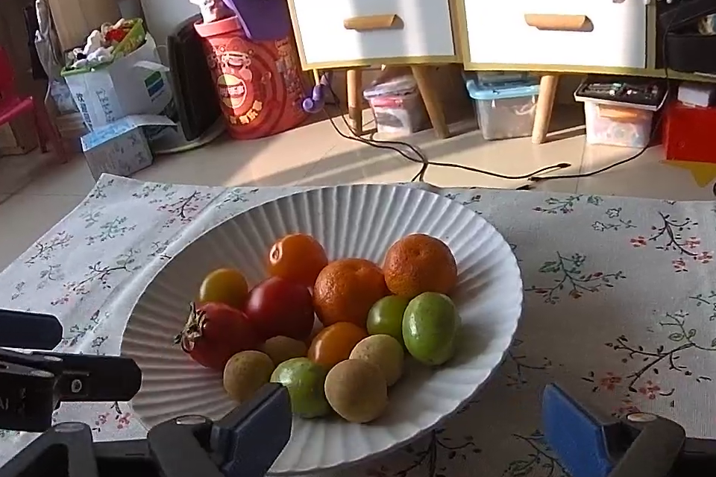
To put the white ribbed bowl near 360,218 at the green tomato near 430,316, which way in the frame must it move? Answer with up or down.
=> down
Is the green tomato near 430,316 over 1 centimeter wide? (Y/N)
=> Y.
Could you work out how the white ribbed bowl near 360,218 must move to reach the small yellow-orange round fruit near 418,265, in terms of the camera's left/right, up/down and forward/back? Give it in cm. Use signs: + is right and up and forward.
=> [+3.5, -2.8, -7.0]
